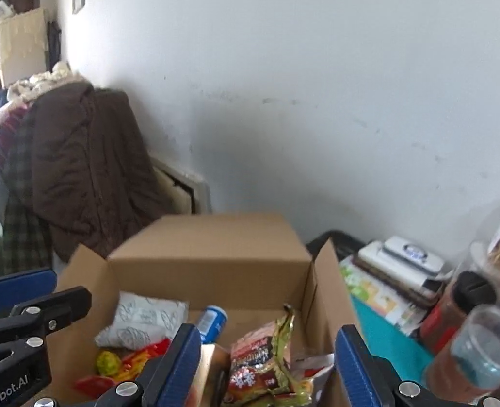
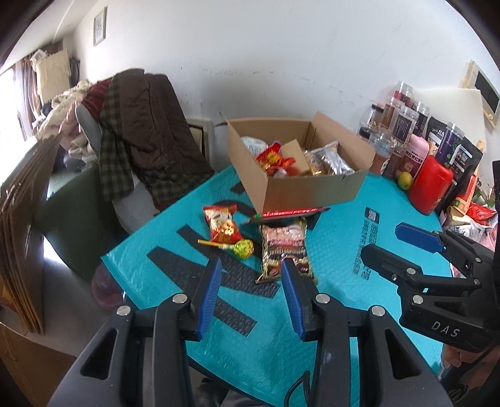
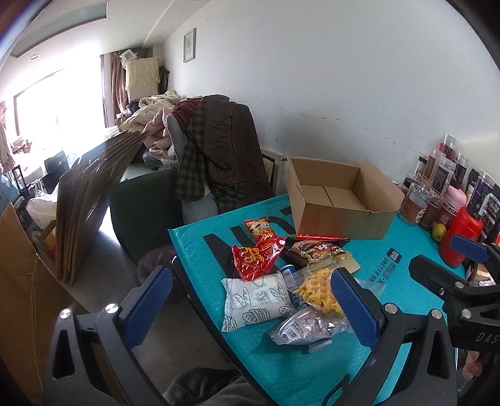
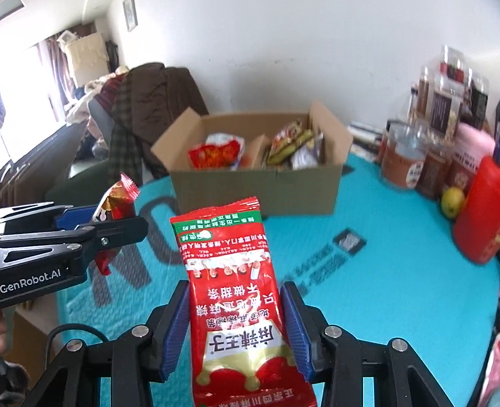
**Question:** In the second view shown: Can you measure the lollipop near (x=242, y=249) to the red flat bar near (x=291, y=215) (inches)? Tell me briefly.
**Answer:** Roughly 3.3 inches in a straight line.

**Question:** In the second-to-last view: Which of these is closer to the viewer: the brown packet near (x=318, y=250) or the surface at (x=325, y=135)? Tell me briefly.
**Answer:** The closer one is the brown packet near (x=318, y=250).

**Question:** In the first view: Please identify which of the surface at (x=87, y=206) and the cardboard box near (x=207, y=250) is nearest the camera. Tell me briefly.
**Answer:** Should be the cardboard box near (x=207, y=250).

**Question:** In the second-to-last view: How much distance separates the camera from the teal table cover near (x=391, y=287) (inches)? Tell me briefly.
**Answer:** It's about 10.7 inches away.

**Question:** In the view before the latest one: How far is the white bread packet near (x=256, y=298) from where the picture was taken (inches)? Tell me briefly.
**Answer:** Approximately 9.3 inches.

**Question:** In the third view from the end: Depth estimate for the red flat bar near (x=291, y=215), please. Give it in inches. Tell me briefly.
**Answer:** The depth is 10.7 inches.

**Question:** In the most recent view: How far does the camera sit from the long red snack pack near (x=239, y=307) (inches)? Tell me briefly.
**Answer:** 4.1 inches or so.

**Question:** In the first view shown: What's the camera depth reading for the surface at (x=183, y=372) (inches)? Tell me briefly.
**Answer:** The camera is 3.5 inches from the surface at (x=183, y=372).

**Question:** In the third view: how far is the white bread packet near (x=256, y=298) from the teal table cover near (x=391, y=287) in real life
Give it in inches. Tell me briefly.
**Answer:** Roughly 10.4 inches in a straight line.

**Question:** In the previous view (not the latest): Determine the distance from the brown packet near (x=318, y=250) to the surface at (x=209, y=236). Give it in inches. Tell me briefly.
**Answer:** About 8.0 inches.

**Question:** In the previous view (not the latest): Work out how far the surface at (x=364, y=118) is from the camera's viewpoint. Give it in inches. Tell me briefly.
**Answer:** 23.4 inches from the camera.

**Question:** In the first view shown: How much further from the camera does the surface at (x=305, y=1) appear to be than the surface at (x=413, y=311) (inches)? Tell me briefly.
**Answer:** The surface at (x=305, y=1) is 2.7 inches farther back.

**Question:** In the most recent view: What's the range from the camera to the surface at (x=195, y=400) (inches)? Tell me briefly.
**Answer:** It's roughly 3.0 inches from the lens.

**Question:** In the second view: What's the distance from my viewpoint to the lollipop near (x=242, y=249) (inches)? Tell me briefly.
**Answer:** That's 10.0 inches.

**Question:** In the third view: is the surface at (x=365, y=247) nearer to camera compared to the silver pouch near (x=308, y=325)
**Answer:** no

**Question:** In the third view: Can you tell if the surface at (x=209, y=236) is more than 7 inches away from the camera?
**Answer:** yes

